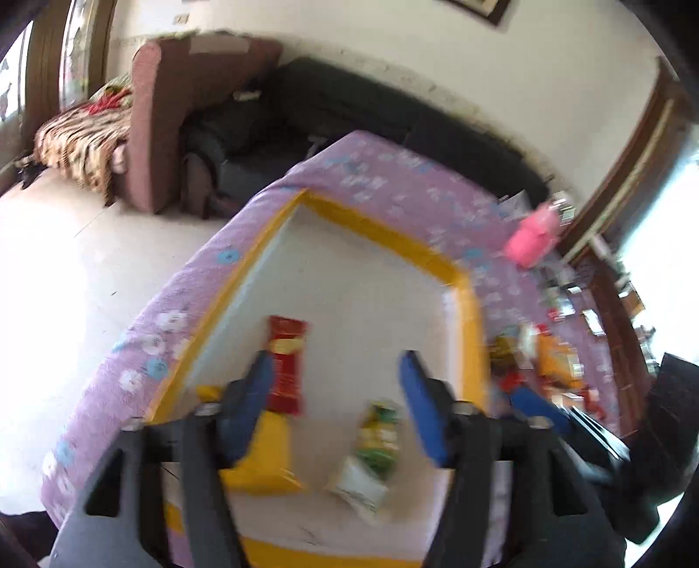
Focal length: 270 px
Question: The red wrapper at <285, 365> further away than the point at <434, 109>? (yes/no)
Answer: no

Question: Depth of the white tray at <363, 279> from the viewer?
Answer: 28.8cm

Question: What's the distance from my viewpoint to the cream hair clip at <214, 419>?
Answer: not found

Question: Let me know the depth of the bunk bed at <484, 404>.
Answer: not in view

